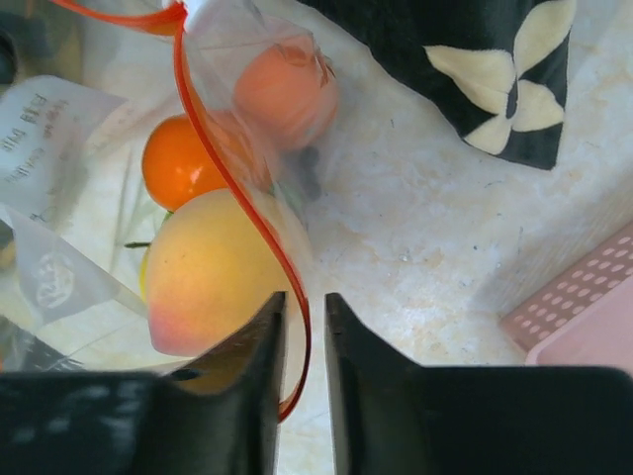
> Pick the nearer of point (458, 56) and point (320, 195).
point (458, 56)
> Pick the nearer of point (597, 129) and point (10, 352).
point (597, 129)
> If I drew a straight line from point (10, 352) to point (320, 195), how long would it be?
358 mm
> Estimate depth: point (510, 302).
346 mm
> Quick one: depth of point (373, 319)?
359 mm
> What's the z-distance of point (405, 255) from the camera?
351 mm
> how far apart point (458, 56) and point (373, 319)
225 mm
